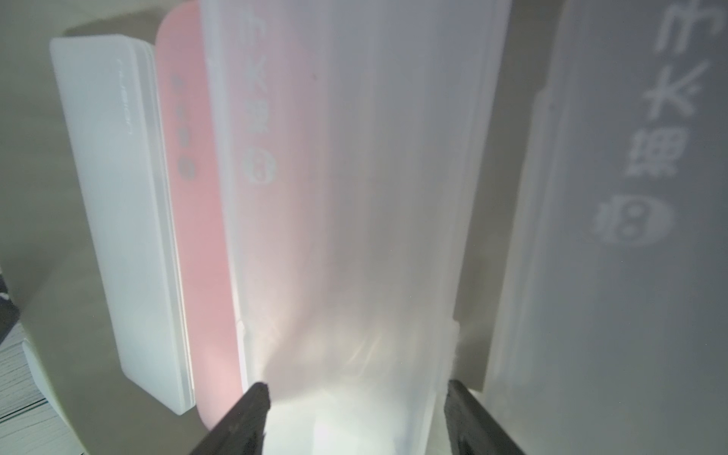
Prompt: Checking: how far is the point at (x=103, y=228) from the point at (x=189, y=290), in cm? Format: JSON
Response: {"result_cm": 7.0}

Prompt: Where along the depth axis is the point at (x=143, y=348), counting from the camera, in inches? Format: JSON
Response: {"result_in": 6.3}

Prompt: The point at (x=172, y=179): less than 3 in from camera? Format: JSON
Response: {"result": false}

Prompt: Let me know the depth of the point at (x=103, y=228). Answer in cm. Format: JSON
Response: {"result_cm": 14.7}

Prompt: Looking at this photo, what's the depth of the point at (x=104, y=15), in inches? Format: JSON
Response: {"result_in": 4.2}

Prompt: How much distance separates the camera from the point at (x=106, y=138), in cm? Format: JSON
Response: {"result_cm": 12.7}

